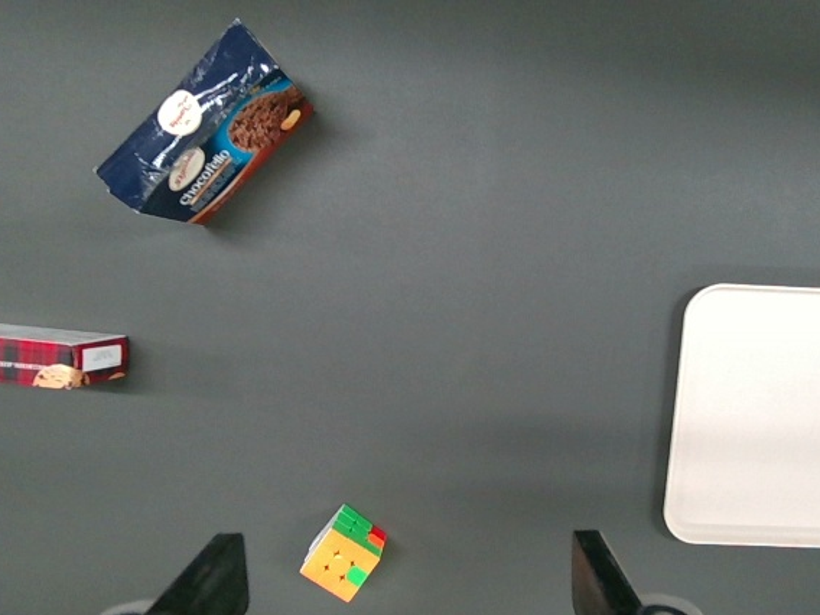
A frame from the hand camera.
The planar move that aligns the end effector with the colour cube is 80mm to the left and 185mm down.
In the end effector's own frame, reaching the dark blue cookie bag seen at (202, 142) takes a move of 171mm to the left, 167mm up and 292mm forward.
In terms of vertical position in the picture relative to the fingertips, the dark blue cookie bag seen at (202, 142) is further up.
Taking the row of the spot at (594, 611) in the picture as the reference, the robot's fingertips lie above it.
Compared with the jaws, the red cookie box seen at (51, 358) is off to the left.
